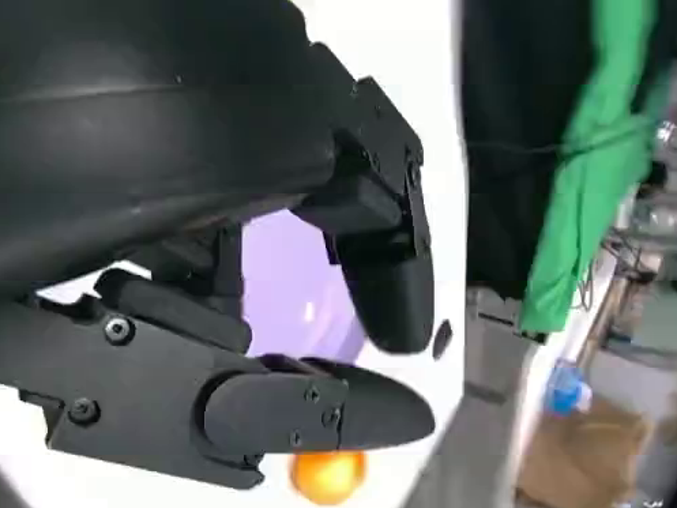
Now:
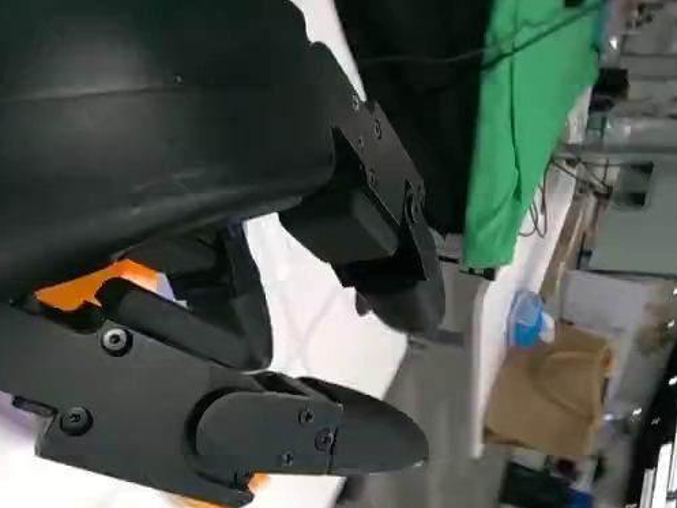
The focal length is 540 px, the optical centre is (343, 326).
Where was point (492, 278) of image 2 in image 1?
[543, 342]
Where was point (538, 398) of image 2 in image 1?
[571, 465]
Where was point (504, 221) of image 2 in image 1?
[561, 292]
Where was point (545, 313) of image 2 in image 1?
[583, 384]
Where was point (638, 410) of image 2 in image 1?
[658, 502]
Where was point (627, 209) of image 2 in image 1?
[669, 294]
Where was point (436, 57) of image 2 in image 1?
[519, 146]
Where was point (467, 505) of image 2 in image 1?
out of view
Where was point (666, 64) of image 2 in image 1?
out of view
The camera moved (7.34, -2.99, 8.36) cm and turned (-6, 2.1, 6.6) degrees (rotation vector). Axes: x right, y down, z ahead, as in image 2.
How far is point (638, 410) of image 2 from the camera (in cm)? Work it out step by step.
In image 1: (658, 502)
Lens distortion: small
Corrected for the turn = (658, 502) rotated by (6, -2.1, -6.6) degrees = (639, 404)
Disparity in y = 404 - 410 = -6 px, too small to triangulate
Estimated depth ~ 551.8 cm
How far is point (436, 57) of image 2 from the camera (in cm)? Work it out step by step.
In image 1: (519, 146)
Lens distortion: small
Corrected for the turn = (519, 146) rotated by (6, -2.1, -6.6) degrees = (479, 64)
Disparity in x = 479 - 436 = 43 px
Pixels from centre = 479 - 343 = 136 px
Depth = (focal length * move right - pixels from centre * move ahead) / disparity = (540 * 7.34 - 136 * 8.36) / 43 = (3963.6 - 1136.96) / 43 = 2826.64 / 43 = 65.7 cm
